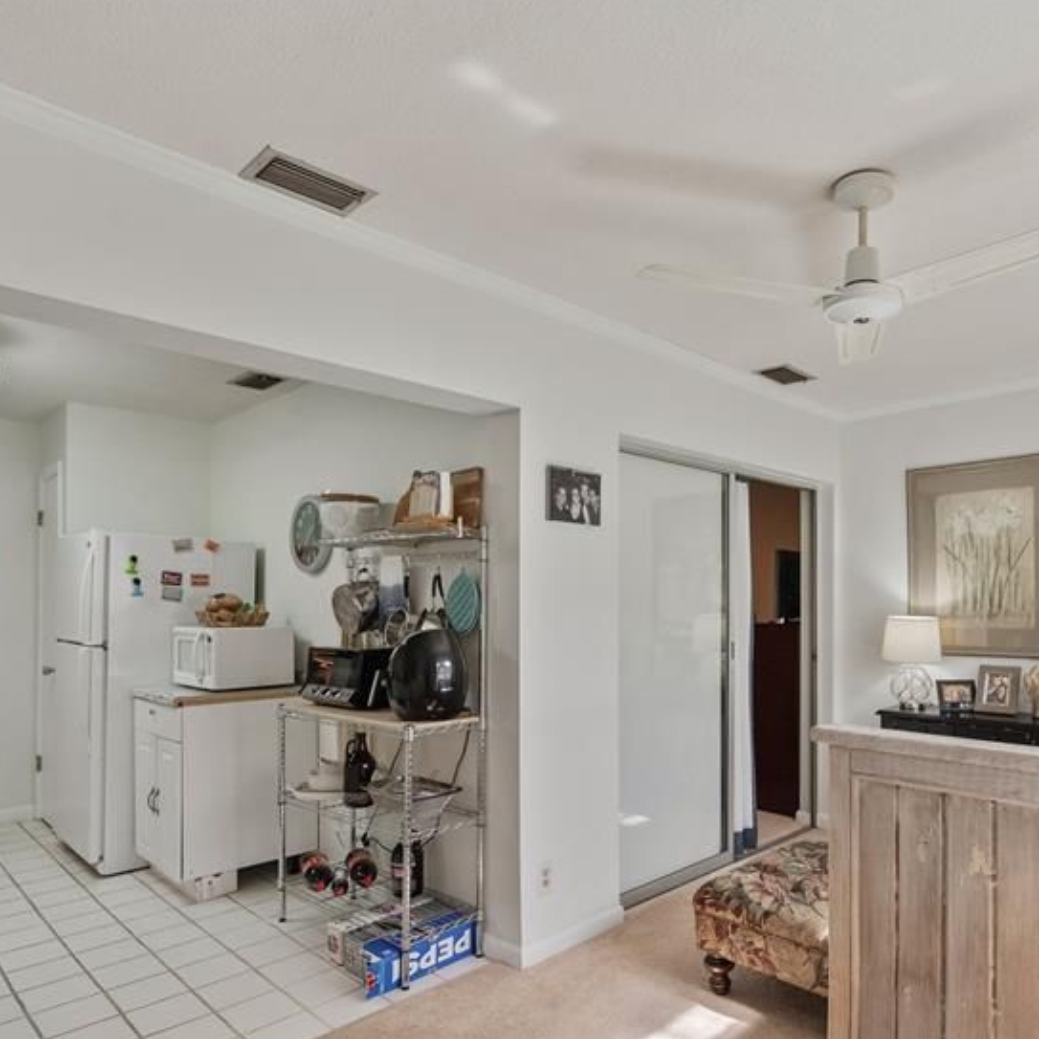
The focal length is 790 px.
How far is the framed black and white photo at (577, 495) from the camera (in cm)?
320.5
